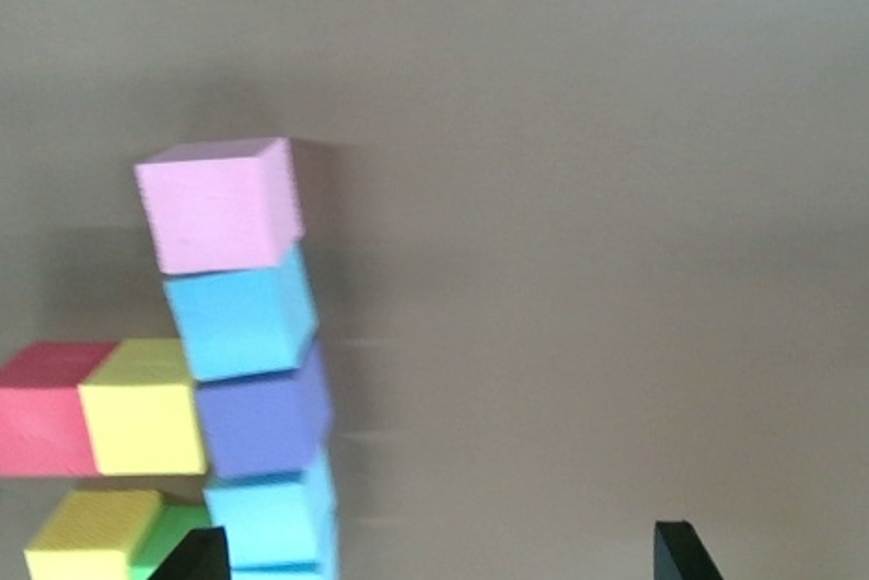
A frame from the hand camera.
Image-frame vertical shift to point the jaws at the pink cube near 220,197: Up.
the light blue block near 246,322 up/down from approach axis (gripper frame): 6 mm up.
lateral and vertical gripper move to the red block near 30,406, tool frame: 253 mm left; 45 mm down.
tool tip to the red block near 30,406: 357 mm.
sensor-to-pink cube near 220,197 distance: 370 mm.
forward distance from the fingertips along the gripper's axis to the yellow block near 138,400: 245 mm.
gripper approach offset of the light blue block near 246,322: 237 mm.
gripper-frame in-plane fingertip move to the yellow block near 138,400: 189 mm left; 41 mm down.
